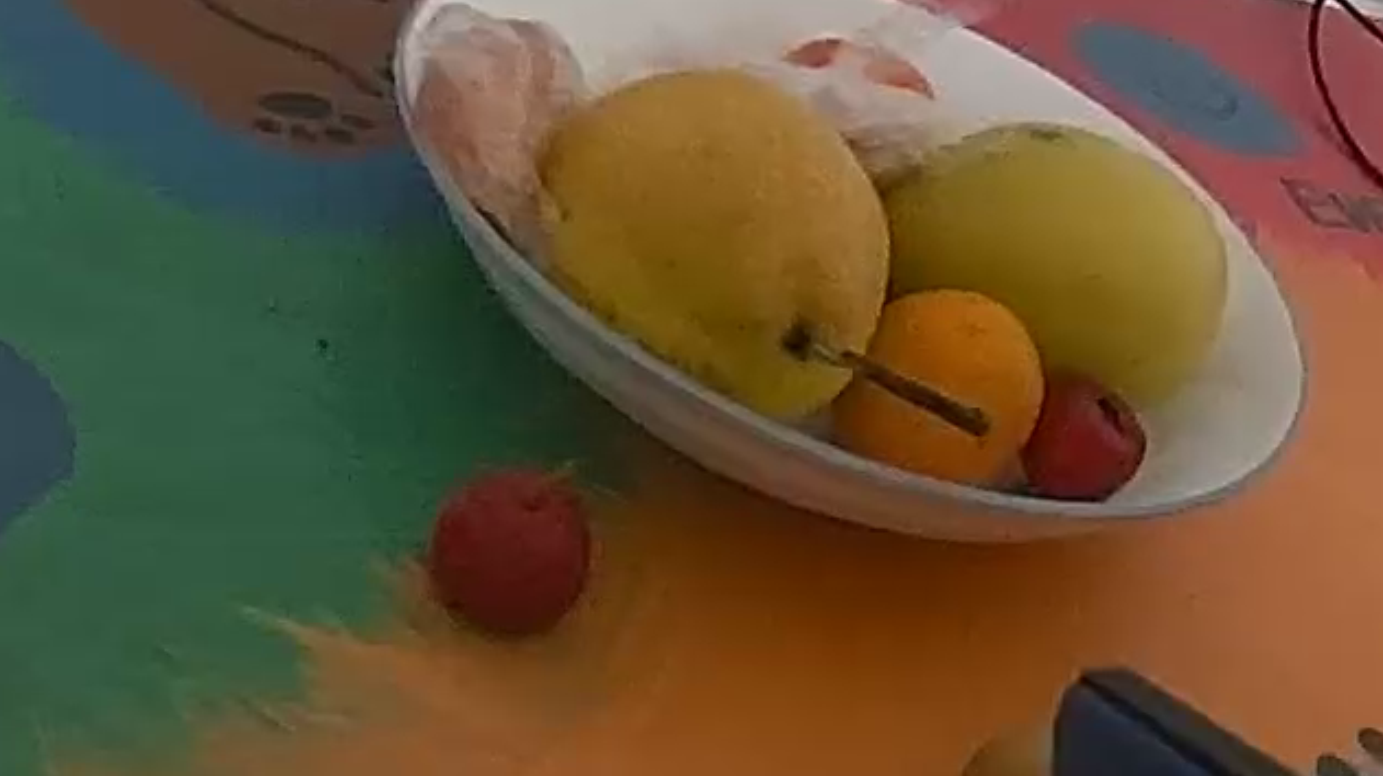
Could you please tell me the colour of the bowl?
Mostly white

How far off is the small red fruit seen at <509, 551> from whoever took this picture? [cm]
Around 25.1 cm

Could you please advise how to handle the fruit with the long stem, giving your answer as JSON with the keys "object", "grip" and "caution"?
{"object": "fruit with the long stem", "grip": "hold gently around the body with even pressure", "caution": "do not lift by the stem or squeeze hard, as the fruit may bruise"}

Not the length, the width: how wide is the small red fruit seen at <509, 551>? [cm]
Around 2.6 cm

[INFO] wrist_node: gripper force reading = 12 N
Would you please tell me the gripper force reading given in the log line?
12 N

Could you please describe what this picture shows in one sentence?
A bowl holding several fruits sits on a colourful patterned surface, with one more round fruit lying outside it.

